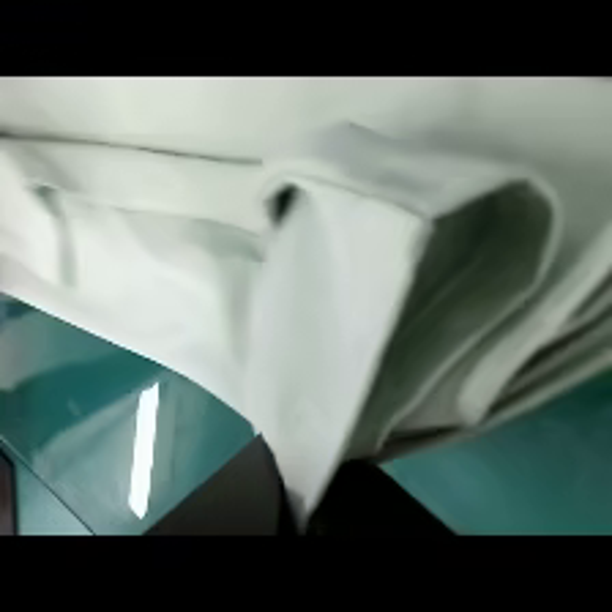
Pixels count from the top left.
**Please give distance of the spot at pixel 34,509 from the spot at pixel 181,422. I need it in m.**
Approximately 0.328 m

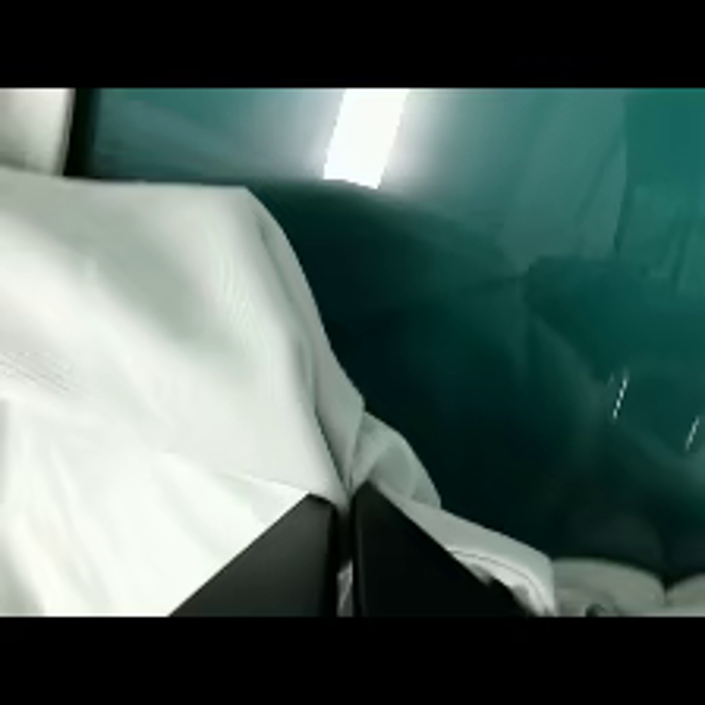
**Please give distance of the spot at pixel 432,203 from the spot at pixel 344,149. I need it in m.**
Approximately 0.035 m

